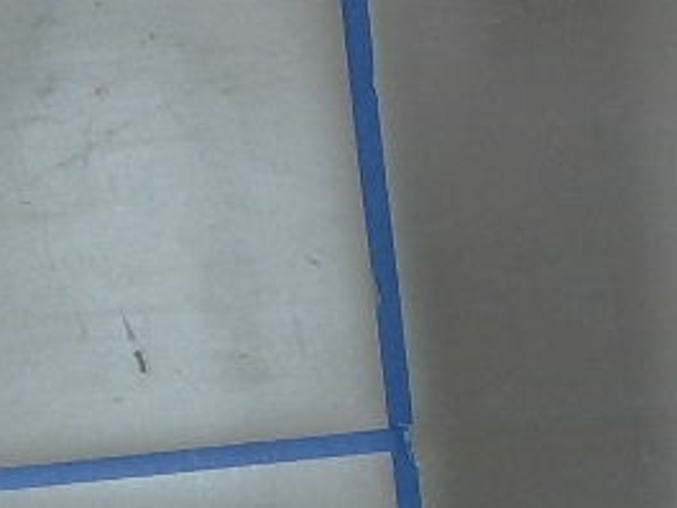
<question>the depth at the spot at (530, 59), in mm?</question>
<answer>The camera sees the spot at (530, 59) at a depth of 447 millimeters.</answer>
<question>the depth at the spot at (85, 126), in mm?</question>
<answer>The camera sees the spot at (85, 126) at a depth of 458 millimeters.</answer>
<question>the depth at the spot at (172, 506), in mm?</question>
<answer>The camera sees the spot at (172, 506) at a depth of 512 millimeters.</answer>
<question>the depth at the spot at (619, 113), in mm?</question>
<answer>The camera sees the spot at (619, 113) at a depth of 453 millimeters.</answer>
<question>the depth at the spot at (353, 128), in mm?</question>
<answer>The camera sees the spot at (353, 128) at a depth of 457 millimeters.</answer>
